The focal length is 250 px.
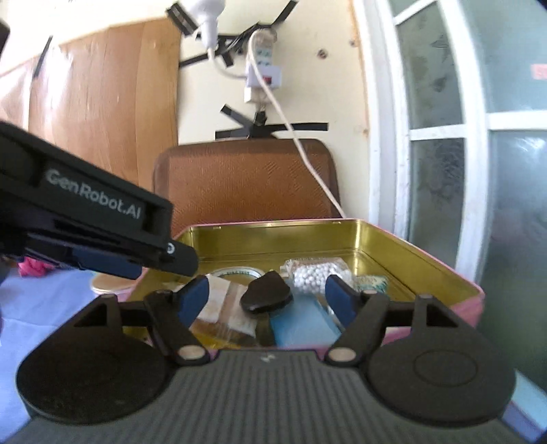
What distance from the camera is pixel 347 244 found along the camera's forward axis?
1.398ft

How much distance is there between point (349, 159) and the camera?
1.666 ft

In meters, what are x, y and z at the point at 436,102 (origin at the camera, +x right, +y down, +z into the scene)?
(0.300, -0.206, 0.342)

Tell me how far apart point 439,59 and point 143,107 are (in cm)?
55.4

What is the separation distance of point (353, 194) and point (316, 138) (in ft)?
0.470

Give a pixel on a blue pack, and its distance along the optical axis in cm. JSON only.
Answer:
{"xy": [301, 324], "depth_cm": 19.9}

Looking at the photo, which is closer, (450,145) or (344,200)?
(450,145)

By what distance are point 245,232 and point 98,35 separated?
556 millimetres

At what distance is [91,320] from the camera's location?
6.7cm

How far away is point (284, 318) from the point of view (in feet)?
0.676

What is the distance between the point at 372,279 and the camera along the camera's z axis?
0.849 ft

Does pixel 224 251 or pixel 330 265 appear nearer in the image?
pixel 330 265

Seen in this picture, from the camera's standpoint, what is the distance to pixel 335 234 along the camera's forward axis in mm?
424

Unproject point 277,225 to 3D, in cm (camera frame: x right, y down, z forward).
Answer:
(1.8, 1.1, 41.8)

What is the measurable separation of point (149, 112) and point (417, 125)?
1.706ft

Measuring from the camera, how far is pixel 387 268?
32.7cm

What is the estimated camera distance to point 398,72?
414mm

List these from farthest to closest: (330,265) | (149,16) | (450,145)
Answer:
(149,16) > (450,145) > (330,265)
